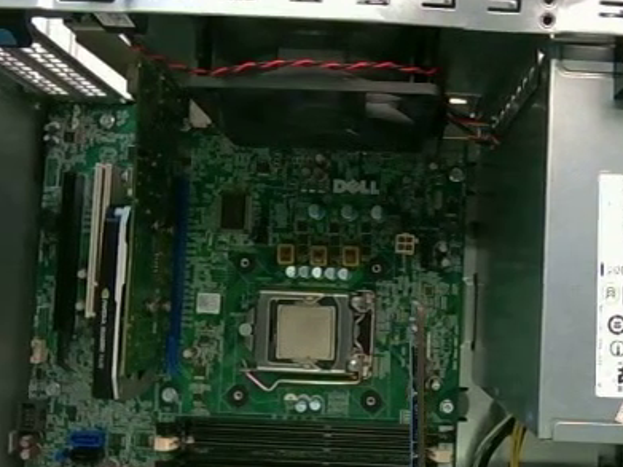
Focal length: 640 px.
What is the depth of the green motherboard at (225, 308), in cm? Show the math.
Actual size ≈ 24.2 cm
Edges: (37, 292), (461, 329)
Apparent size = √((461 - 37)² + (329 - 292)²) = 426 px
Distance from the camera = focal length × actual size / apparent size = 640 × 24.2 / 426 = 36.4 cm
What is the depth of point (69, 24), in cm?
25.2
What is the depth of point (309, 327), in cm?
35.3
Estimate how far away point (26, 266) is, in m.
0.355
